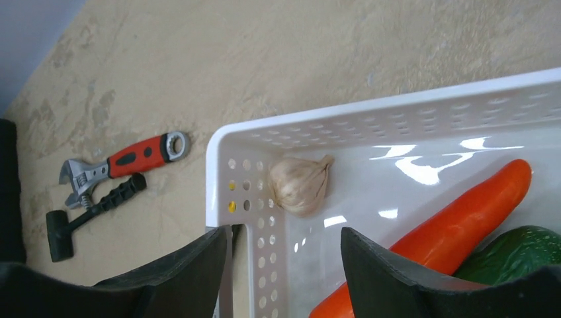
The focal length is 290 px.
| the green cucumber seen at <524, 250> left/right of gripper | right |
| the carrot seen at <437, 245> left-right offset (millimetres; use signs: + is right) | 93 |
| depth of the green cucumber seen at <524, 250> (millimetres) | 148 |
